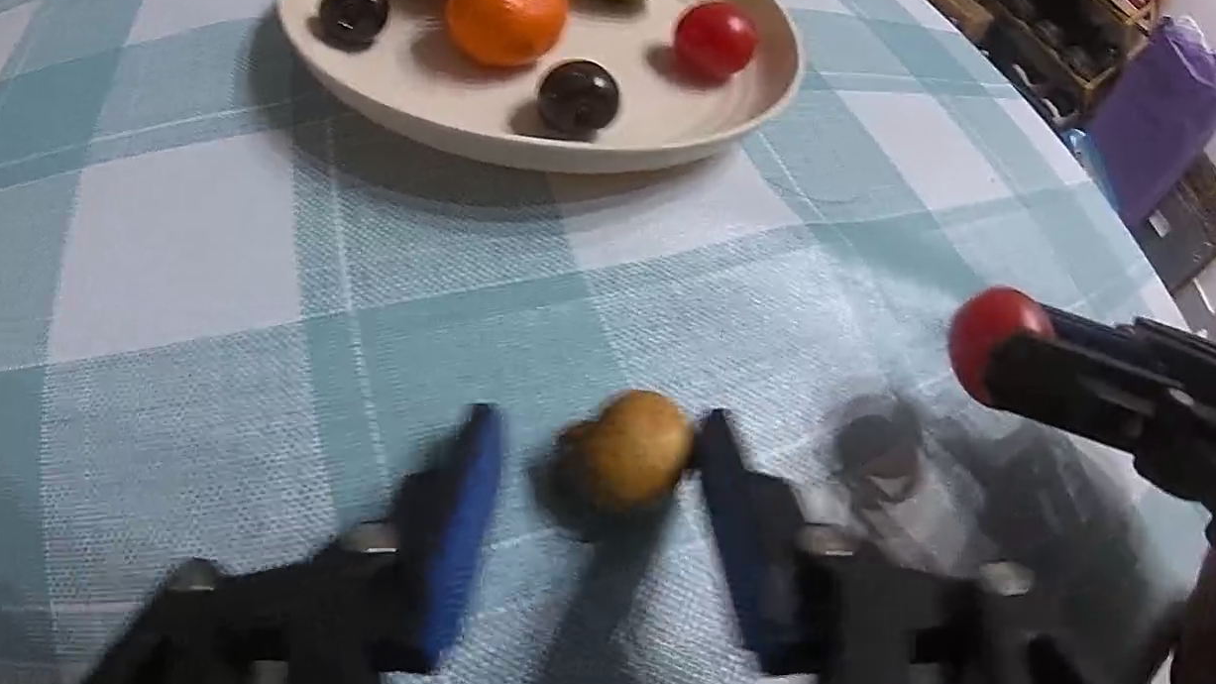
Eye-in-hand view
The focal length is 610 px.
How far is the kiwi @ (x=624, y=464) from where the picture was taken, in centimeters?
Depth: 11.3 cm.
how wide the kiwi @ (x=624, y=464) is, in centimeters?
2.7 cm or so.
